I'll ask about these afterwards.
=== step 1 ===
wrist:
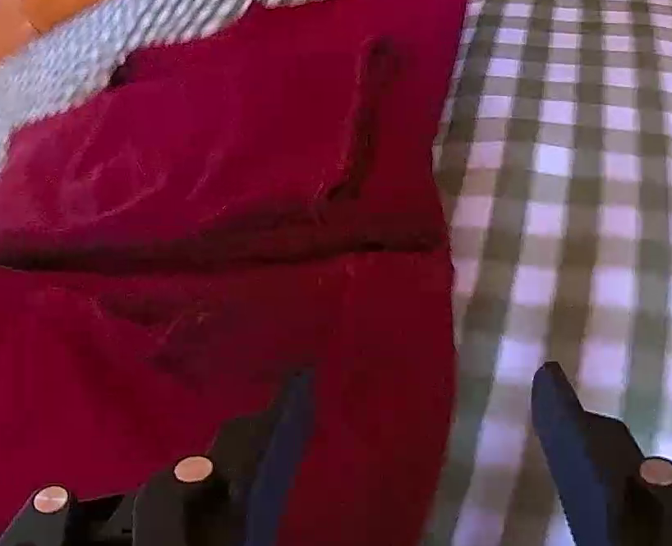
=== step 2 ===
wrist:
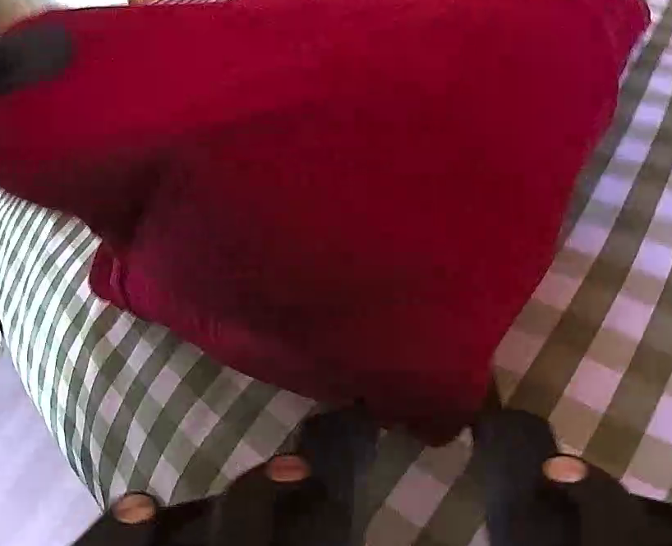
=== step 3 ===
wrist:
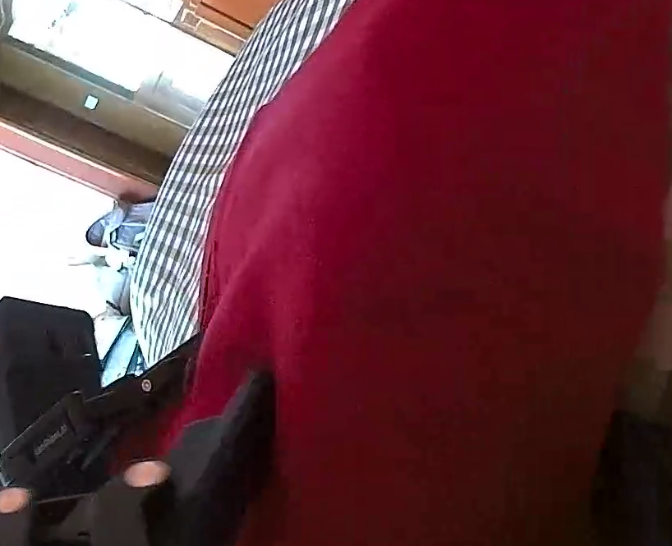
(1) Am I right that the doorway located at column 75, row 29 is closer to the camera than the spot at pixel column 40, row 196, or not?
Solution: no
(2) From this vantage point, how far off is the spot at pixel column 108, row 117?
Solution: 344.4cm
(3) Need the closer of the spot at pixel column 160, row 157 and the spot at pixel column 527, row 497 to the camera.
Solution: the spot at pixel column 527, row 497
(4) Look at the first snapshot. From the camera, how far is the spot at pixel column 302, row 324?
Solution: 19.3cm
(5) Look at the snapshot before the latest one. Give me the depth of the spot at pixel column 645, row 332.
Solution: 14.5cm
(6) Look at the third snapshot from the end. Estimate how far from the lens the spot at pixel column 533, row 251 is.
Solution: 17.9cm
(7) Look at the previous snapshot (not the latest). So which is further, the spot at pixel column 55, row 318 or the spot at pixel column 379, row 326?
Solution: the spot at pixel column 55, row 318
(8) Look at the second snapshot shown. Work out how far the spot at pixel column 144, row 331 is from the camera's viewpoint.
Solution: 24.1cm
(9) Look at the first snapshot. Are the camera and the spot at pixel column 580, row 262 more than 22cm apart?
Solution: no
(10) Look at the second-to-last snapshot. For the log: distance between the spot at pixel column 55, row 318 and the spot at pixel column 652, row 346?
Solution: 32.5cm
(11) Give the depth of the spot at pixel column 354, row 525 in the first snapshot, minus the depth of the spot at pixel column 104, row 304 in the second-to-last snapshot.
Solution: -12.1cm
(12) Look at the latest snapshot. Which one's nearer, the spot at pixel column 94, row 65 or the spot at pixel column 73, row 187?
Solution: the spot at pixel column 73, row 187
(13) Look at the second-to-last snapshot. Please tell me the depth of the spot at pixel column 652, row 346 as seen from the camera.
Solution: 14.1cm
